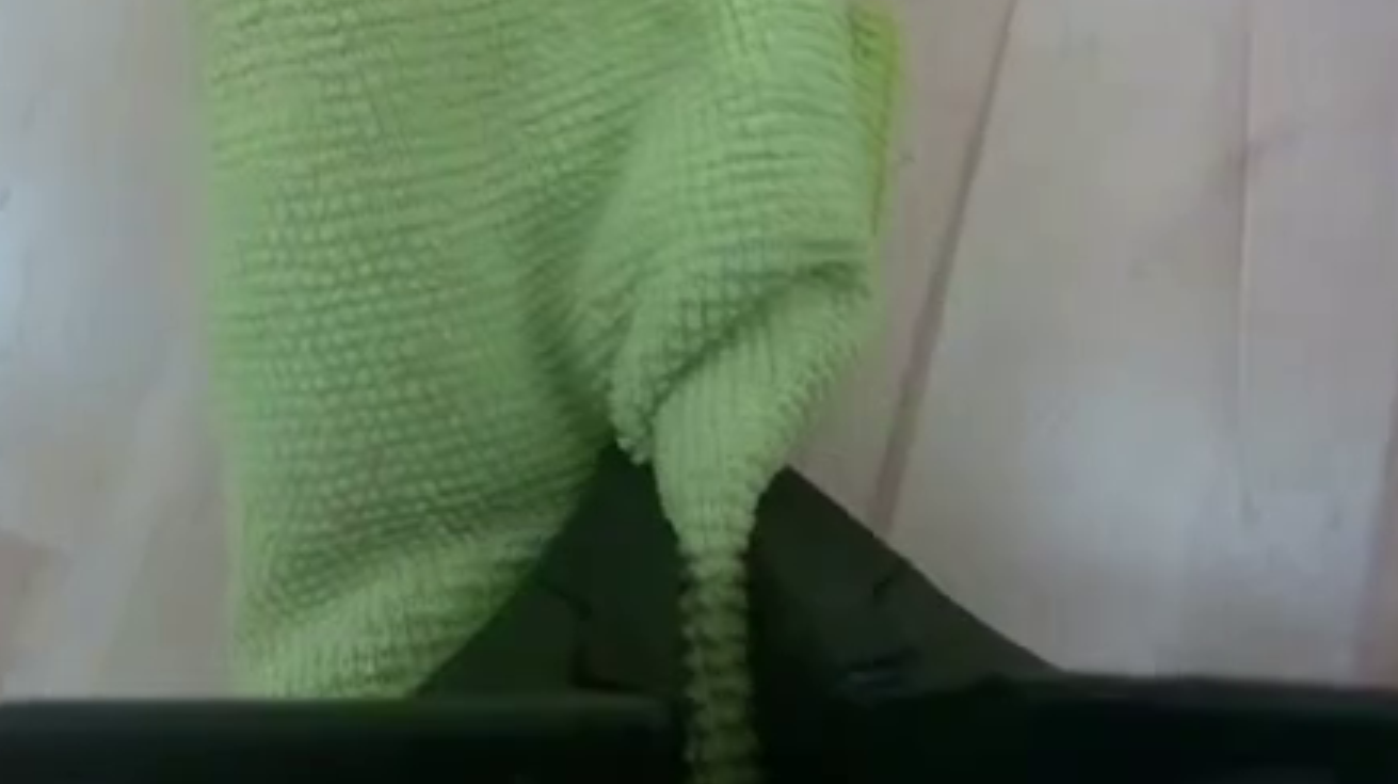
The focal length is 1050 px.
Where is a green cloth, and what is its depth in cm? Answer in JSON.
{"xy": [548, 75], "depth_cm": 10.1}
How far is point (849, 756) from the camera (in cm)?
6.4
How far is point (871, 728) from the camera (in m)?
0.061
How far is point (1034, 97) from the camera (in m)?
0.095
